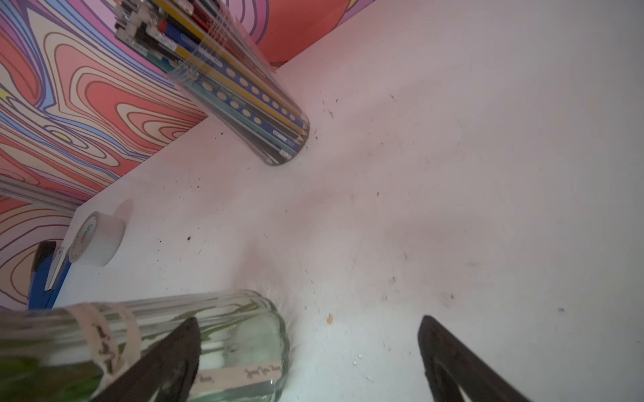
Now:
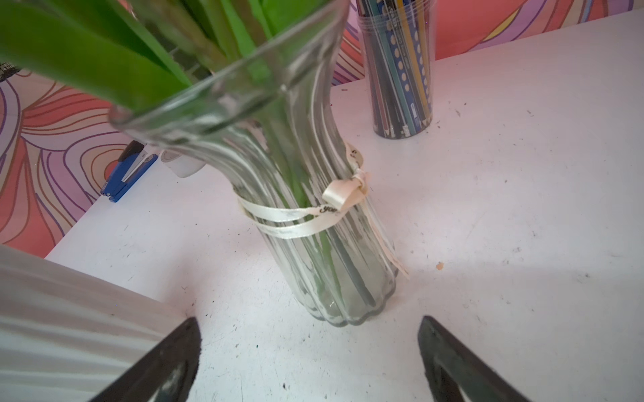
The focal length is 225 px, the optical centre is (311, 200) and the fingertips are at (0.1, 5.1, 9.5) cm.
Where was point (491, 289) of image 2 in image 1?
[374, 336]
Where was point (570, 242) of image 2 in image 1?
[436, 258]
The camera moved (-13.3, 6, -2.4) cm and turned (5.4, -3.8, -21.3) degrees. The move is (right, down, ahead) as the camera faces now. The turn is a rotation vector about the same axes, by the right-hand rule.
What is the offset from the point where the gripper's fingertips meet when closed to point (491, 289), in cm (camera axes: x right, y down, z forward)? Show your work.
In image 1: (374, 336)
Lens distortion: small
With the camera's turn undone = (374, 336) rotated by (-5.4, 3.8, 21.3) degrees = (332, 387)
Shift in x = 332 - 491 = -159 px
Pixels from centre = 332 - 311 = 21 px
Depth = (focal length * move right - pixels from centre * move ahead) / shift = (225 * (-13.3) - 21 * (-2.4)) / (-159) = (-2992.5 - (-50.4)) / (-159) = -2942.1 / (-159) = 18.5 cm
Right of the camera ~ 14.9 cm
Down from the camera ~ 6.9 cm
From the fingertips = (right, down, depth) - fingertips = (14.9, 6.9, 18.5) - (0.1, 5.1, 9.5) = (14.8, 1.8, 9.0) cm
If I closed now, would that point be between the fingertips? no
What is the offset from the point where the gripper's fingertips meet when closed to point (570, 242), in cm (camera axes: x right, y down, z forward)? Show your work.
In image 1: (436, 258)
Lens distortion: small
With the camera's turn undone = (436, 258) rotated by (-5.4, 3.8, 21.3) degrees = (425, 332)
Shift in x = 425 - 570 = -145 px
Pixels from centre = 425 - 311 = 114 px
Depth = (focal length * move right - pixels from centre * move ahead) / shift = (225 * (-13.3) - 114 * (-2.4)) / (-145) = (-2992.5 - (-273.6)) / (-145) = -2718.9 / (-145) = 18.8 cm
Right of the camera ~ 21.7 cm
Down from the camera ~ 3.3 cm
From the fingertips = (right, down, depth) - fingertips = (21.7, 3.3, 18.8) - (0.1, 5.1, 9.5) = (21.6, -1.8, 9.3) cm
If I closed now, would that point be between the fingertips? no
